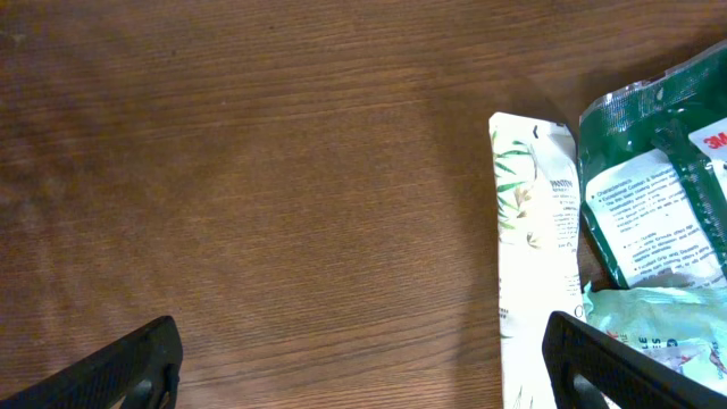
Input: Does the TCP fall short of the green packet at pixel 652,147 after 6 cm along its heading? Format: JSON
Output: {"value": true}
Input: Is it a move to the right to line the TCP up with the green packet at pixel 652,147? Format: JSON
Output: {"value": true}
